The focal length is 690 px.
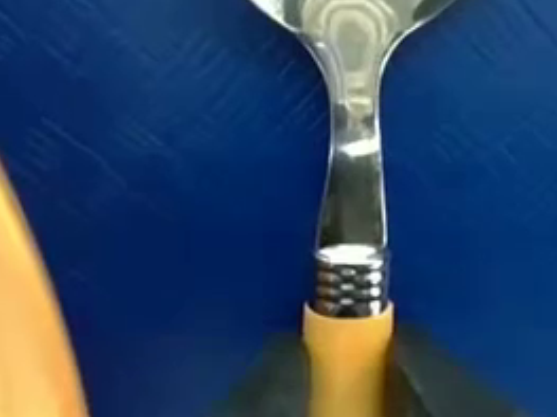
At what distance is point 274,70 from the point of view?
0.313 feet

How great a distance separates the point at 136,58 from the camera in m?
0.095

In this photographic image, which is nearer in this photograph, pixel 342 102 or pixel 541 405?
pixel 342 102

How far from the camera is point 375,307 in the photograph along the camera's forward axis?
3.81 inches

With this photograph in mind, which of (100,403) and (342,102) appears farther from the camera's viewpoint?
(100,403)

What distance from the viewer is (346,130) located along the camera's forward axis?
9.3 centimetres

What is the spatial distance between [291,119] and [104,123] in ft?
0.088

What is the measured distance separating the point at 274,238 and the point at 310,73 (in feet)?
0.081

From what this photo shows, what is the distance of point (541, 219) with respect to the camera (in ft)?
0.343

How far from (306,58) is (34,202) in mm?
45

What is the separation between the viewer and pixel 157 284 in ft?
0.347

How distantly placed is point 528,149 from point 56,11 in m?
0.070

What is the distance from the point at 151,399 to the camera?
112mm

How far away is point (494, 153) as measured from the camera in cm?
10.2

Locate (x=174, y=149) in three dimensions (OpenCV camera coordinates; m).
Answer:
(-0.015, -0.008, 0.099)

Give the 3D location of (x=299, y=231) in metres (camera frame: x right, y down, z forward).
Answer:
(0.003, 0.004, 0.102)

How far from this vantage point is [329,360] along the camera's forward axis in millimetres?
97

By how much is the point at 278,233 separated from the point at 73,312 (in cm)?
3.5

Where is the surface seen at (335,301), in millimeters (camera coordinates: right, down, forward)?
(8, 13, 96)

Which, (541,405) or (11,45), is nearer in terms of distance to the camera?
(11,45)
